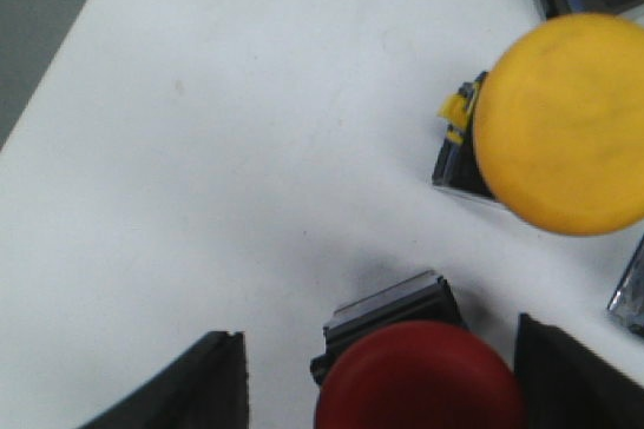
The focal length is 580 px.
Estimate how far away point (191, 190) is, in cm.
17.7
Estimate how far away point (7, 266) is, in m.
0.18
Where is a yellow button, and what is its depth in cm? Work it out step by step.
Pixel: (584, 124)
Edge pixels: (528, 222), (615, 17)
Span in the image = √((615 - 528)² + (222 - 17)²) = 223 px
Real span ≈ 3.8 cm
Depth = focal length × real span / span in the image = 580 × 3.8 / 223 = 9.9 cm
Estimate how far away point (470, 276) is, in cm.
18.0
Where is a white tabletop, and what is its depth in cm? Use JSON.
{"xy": [235, 189], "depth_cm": 17.7}
